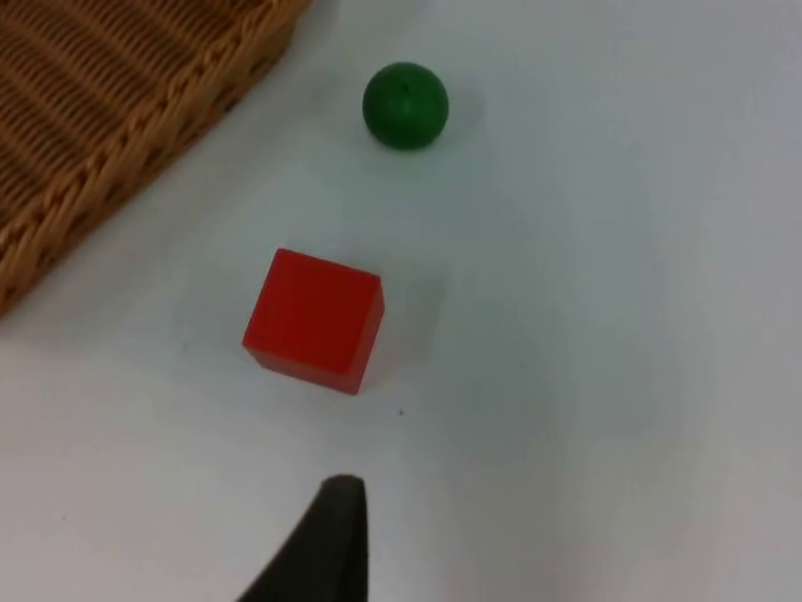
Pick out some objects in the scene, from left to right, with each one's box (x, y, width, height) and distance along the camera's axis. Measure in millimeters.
- brown wicker basket: [0, 0, 310, 315]; 409 mm
- red cube: [243, 248, 142, 146]; 337 mm
- green ball: [362, 63, 87, 87]; 383 mm

